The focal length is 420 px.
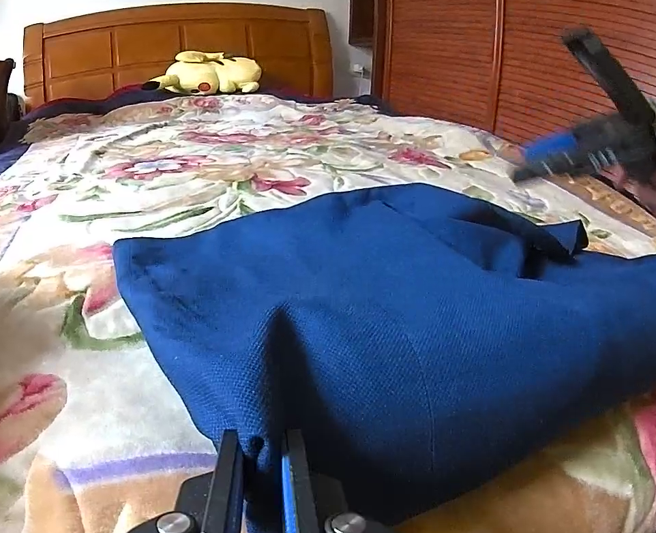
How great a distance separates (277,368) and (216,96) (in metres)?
1.64

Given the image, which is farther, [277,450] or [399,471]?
[399,471]

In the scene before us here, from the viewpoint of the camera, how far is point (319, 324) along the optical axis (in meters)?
0.15

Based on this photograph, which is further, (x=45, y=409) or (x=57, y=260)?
(x=57, y=260)

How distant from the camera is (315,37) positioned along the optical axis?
1.88 m

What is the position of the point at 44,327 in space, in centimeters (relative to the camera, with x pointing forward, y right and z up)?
(25.2, -20.3, -3.7)

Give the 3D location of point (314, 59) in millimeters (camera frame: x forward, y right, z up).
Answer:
(1907, -30, 1027)

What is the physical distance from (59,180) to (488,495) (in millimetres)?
765

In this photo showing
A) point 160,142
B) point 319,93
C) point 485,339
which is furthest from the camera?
point 319,93

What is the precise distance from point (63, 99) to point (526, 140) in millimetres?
1648

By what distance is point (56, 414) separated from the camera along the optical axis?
0.567 ft

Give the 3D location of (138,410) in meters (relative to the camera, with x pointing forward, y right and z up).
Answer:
(0.185, -0.094, -0.070)

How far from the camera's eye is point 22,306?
0.900 feet

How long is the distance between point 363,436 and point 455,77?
60.31 inches

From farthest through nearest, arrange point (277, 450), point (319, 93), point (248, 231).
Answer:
point (319, 93)
point (248, 231)
point (277, 450)

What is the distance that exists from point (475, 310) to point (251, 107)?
1486 millimetres

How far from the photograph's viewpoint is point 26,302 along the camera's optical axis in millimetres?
279

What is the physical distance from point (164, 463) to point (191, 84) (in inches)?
64.78

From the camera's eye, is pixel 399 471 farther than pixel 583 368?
No

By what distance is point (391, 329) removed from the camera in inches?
6.17

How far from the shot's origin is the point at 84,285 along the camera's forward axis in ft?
1.01

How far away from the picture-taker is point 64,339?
0.796ft

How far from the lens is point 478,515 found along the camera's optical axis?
5.83 inches
